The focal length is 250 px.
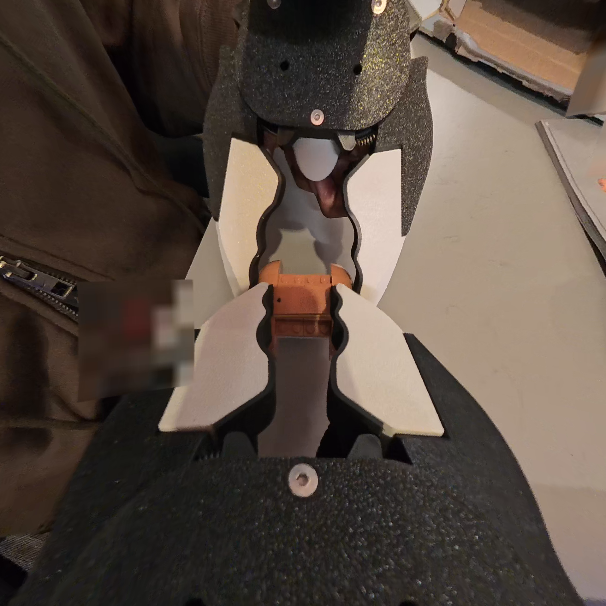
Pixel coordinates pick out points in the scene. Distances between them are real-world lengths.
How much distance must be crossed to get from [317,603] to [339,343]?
7.2 cm

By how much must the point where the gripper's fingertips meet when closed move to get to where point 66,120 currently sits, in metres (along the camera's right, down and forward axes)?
(-0.139, -0.099, 0.005)

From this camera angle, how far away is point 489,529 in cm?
4.4

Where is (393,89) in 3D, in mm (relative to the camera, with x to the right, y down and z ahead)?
(38, -90, 107)

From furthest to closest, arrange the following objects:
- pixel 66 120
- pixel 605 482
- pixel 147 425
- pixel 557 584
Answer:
1. pixel 605 482
2. pixel 66 120
3. pixel 147 425
4. pixel 557 584

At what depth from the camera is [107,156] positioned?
17.4 cm

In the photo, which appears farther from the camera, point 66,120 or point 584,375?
point 584,375

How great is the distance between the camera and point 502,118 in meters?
0.29

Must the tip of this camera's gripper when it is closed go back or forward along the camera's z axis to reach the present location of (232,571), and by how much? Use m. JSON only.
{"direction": "back", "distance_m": 0.105}

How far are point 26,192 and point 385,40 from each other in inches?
7.47

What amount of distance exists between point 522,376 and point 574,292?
0.320ft

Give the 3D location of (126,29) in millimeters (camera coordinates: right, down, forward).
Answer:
(-144, -223, 208)

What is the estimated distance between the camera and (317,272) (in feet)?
0.75

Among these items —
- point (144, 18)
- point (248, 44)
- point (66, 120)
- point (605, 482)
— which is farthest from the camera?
point (144, 18)

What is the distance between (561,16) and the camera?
1.131 ft

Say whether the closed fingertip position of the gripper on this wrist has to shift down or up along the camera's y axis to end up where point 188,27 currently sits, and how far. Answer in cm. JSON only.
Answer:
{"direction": "up", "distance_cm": 20.0}

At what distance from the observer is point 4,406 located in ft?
0.47

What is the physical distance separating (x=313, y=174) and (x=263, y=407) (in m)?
0.13

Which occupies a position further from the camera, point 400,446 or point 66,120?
point 66,120

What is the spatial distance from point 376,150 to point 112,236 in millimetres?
182

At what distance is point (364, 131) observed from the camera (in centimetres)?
12.0

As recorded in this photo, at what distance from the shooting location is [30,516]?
20.0 centimetres

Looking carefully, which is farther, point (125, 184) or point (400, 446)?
point (125, 184)

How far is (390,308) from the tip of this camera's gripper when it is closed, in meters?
0.11

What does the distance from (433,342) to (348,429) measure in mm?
168

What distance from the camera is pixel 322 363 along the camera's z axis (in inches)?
8.05

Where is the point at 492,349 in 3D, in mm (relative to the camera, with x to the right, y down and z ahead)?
(157, 39, 211)
